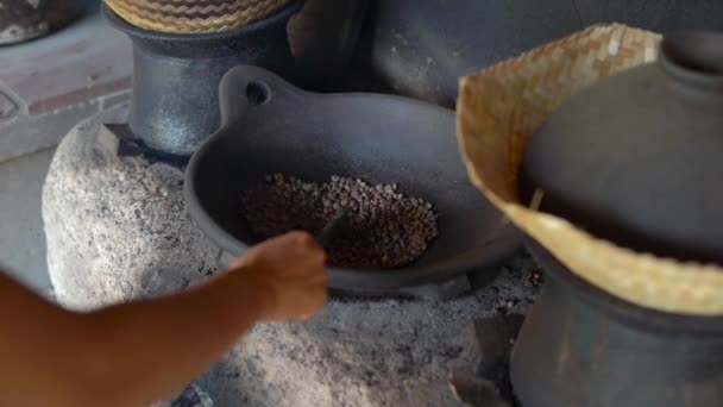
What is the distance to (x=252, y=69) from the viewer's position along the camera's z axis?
1.24 metres

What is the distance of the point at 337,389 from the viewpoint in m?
0.99

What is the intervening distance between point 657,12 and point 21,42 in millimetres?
1382

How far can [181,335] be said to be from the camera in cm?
70

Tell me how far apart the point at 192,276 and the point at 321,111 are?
0.28 meters

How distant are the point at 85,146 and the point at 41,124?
440 mm

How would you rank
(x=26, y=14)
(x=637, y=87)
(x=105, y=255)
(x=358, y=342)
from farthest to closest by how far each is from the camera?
(x=26, y=14) → (x=105, y=255) → (x=358, y=342) → (x=637, y=87)

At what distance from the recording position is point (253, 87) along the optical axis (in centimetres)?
128

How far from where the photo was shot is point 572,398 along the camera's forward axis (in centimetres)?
81

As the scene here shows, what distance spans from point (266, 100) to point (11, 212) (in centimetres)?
94

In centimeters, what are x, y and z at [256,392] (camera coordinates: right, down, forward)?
(-12, 22, 108)

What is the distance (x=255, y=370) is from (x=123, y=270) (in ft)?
0.92

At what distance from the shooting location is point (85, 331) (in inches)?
26.0

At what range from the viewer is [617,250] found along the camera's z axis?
1.99ft

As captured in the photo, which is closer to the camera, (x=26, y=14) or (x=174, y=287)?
(x=174, y=287)

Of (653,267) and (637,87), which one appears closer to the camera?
(653,267)

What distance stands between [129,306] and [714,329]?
0.43 meters

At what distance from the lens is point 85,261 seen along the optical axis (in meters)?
1.35

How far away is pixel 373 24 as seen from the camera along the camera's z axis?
162 centimetres

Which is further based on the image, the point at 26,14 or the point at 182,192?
the point at 26,14

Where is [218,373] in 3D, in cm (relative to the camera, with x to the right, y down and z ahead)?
(-17, 21, 115)

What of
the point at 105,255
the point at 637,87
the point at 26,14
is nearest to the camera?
the point at 637,87

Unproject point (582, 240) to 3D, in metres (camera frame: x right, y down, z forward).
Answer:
(0.14, 0.02, 0.62)
